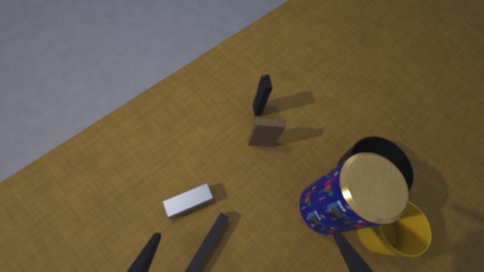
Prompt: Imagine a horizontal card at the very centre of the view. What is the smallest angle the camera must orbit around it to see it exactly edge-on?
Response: 64°

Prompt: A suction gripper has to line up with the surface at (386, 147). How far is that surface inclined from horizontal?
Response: 87°

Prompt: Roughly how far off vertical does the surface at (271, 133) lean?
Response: 0°

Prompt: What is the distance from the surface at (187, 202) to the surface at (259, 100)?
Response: 15.9 cm

